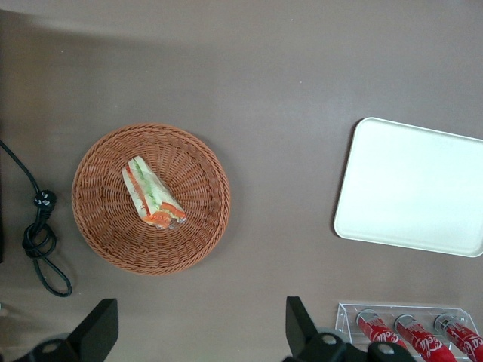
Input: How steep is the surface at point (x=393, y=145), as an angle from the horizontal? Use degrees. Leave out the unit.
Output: 0
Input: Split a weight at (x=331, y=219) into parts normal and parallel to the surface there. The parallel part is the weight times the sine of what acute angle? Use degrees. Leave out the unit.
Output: 0
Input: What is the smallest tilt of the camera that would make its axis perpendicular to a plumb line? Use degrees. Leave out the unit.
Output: 82
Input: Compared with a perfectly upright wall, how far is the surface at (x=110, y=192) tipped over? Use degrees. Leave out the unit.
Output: 79
